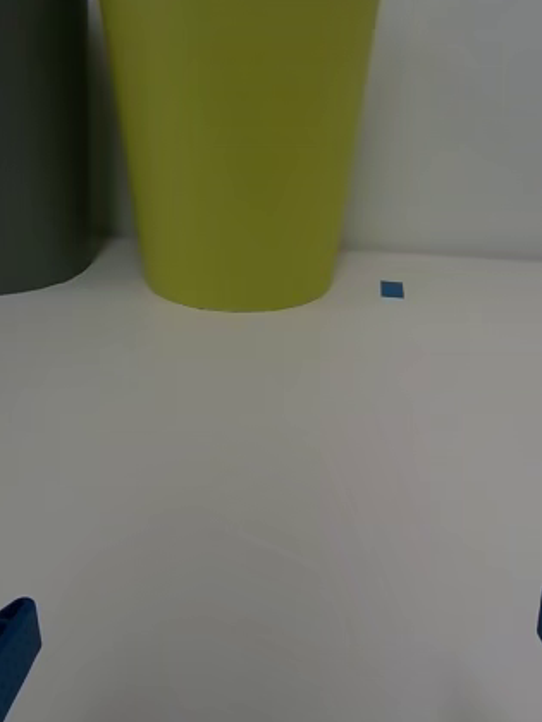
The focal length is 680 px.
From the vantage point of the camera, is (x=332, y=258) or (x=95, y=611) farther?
(x=332, y=258)

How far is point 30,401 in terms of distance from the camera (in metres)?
0.39

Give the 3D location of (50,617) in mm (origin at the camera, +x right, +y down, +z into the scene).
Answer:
(-82, 96, 247)

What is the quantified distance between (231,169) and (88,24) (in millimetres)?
174

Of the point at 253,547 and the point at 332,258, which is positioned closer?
the point at 253,547

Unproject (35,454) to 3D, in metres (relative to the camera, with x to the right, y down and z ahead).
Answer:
(-0.119, 0.048, 0.342)

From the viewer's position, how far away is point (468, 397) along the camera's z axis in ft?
1.34

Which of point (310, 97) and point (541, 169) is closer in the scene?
point (310, 97)

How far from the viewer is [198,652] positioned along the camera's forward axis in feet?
0.77

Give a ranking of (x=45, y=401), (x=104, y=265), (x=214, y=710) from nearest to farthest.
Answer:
(x=214, y=710) < (x=45, y=401) < (x=104, y=265)

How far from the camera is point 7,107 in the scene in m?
0.48

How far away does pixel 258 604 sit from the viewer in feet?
0.84

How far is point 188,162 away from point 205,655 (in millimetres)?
334

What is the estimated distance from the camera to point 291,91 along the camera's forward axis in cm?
44.2

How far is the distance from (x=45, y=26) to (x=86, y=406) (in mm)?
266

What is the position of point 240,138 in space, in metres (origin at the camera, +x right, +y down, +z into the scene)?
(-0.020, -0.144, 0.452)

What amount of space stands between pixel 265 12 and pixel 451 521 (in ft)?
1.02

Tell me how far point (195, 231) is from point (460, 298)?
22.6 centimetres

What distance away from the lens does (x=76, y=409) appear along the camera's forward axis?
38.2cm

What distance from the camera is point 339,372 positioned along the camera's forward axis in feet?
1.42

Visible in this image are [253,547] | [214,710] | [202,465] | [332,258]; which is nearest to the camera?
[214,710]

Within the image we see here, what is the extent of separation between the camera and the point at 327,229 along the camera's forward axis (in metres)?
0.52

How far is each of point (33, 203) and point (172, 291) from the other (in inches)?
4.75
